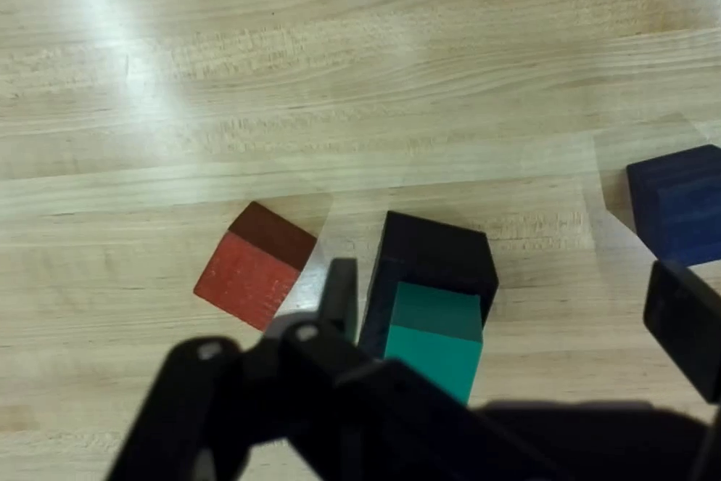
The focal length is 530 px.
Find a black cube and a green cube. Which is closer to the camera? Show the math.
Black cube: pixel (438, 249), depth ≈ 30.8 cm
Green cube: pixel (440, 347), depth ≈ 24.7 cm
Comparison: 24.7 < 30.8
Answer: green cube
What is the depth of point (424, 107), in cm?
32.1
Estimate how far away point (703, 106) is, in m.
0.313
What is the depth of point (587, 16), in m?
0.298
